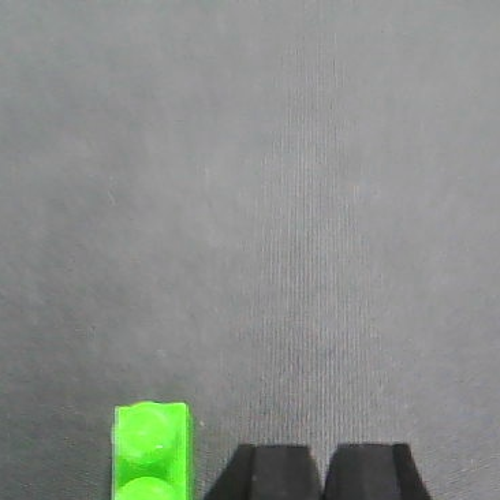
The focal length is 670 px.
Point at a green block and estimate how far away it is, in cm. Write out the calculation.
Pixel: (152, 436)
Edges: (112, 478), (193, 478)
Apparent size = 193 - 112 = 81 px
Real size ~ 3.7 cm
Distance from the camera = focal length * real size / apparent size = 670 * 3.7 / 81 = 30.6 cm
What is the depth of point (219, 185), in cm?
39.2
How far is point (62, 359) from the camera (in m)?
0.348
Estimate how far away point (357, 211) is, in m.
0.394
